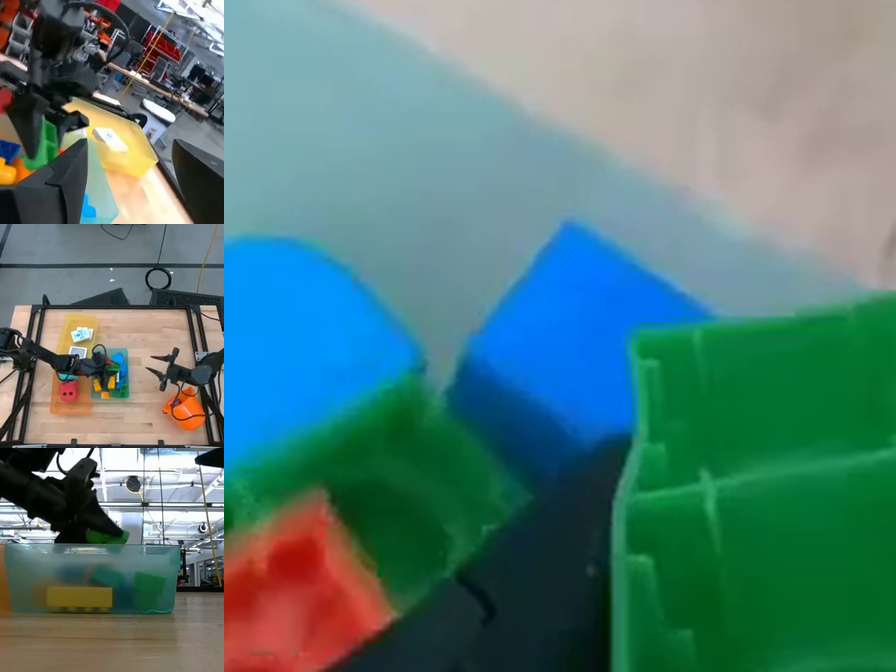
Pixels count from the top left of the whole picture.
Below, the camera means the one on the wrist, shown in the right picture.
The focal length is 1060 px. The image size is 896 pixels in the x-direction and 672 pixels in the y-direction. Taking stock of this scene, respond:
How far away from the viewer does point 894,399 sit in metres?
0.102

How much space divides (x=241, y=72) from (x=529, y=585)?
0.206 m

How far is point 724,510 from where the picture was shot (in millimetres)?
80

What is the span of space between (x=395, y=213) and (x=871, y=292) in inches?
4.78

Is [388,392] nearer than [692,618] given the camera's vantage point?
No

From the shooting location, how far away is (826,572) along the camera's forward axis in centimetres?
8.1

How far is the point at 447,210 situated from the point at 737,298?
72 mm

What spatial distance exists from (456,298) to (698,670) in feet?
0.516

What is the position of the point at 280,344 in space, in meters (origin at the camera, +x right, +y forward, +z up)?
(-0.043, 0.173, -0.001)

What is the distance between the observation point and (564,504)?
0.090 m

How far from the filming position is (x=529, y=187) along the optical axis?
0.256 m

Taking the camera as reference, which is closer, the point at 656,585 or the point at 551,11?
the point at 656,585

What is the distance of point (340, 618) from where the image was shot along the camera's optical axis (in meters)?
0.124

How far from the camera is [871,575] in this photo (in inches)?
3.16

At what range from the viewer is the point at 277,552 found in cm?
12.5

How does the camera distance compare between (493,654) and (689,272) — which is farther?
(689,272)

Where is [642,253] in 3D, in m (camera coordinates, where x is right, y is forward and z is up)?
(0.021, 0.254, 0.020)
